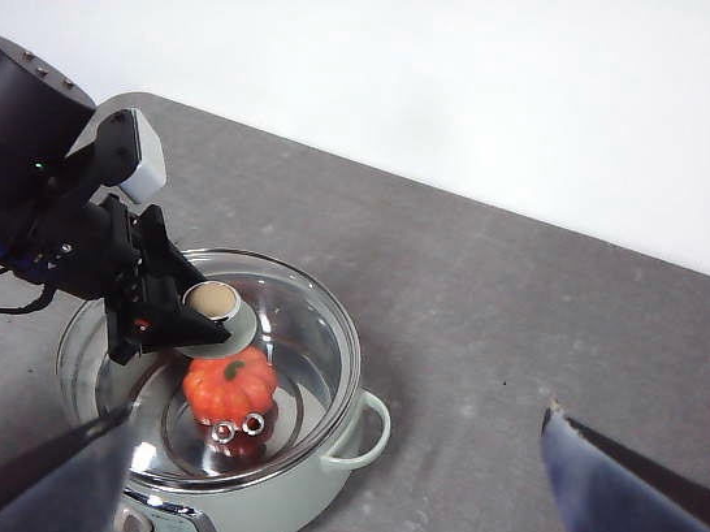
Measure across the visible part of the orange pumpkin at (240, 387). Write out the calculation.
Actual size ≈ 8.0 cm
Edge pixels: (187, 400), (275, 379)
Apparent size = √((275 − 187)² + (400 − 379)²) = 90 px
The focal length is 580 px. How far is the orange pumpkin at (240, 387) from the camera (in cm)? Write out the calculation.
Depth = focal length × actual size ÷ apparent size = 580 × 8.0 ÷ 90 = 51.6 cm
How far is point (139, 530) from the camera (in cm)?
45.6
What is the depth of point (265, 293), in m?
0.561
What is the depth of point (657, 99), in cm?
65.3
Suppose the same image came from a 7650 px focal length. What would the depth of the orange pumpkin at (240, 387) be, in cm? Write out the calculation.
Depth = focal length × actual size ÷ apparent size = 7650 × 8.0 ÷ 90 = 680.0 cm
